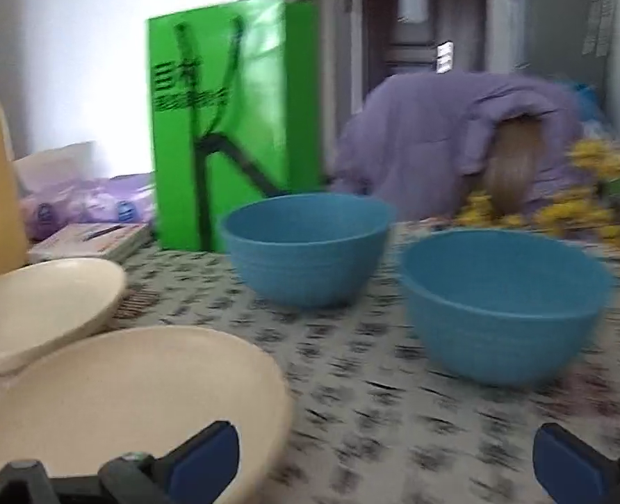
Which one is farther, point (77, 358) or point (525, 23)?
point (525, 23)

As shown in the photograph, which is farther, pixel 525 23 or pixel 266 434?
pixel 525 23

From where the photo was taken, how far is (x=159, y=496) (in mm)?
75

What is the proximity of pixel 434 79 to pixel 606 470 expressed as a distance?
113.6cm

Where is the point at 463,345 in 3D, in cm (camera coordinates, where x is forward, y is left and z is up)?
(28.0, -8.6, -5.3)

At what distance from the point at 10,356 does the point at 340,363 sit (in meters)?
0.25

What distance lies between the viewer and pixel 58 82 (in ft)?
10.24

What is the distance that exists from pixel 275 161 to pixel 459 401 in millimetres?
312

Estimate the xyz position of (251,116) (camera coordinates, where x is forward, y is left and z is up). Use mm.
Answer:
(512, 61, 137)

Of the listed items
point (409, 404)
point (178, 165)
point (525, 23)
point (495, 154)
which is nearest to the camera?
point (409, 404)

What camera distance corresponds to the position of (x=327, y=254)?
37.7cm

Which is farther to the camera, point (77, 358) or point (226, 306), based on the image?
point (226, 306)

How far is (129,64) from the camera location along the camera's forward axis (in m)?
2.90

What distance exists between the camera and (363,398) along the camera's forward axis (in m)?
0.31

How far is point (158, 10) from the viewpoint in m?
2.73

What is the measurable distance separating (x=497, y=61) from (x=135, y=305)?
451.5 cm

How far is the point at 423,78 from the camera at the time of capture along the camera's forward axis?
3.661 feet

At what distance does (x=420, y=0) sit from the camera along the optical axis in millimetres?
4285

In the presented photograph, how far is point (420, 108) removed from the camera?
3.604 feet

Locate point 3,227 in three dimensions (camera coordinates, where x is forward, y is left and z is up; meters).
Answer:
(0.540, 0.368, 0.038)

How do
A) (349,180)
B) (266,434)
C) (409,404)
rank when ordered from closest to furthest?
(266,434), (409,404), (349,180)

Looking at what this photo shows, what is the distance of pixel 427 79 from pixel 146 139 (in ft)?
7.64

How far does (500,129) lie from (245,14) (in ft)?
2.42
